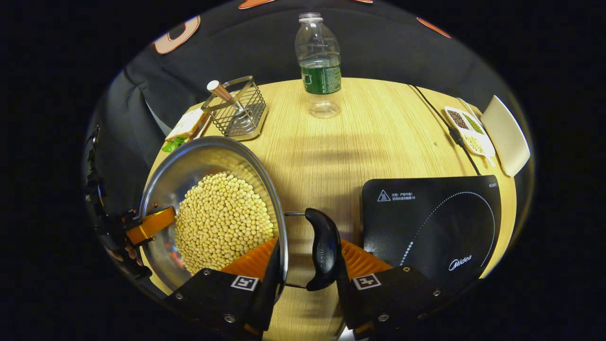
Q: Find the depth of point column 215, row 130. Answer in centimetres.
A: about 36.0 cm
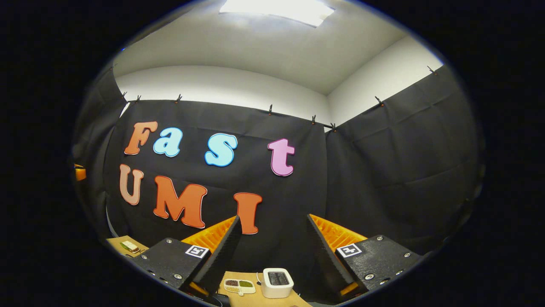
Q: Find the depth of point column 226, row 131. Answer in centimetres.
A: about 81.3 cm
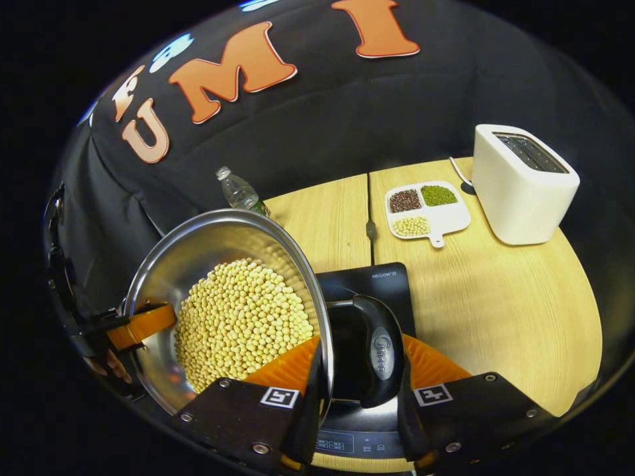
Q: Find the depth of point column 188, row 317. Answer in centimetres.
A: about 20.6 cm
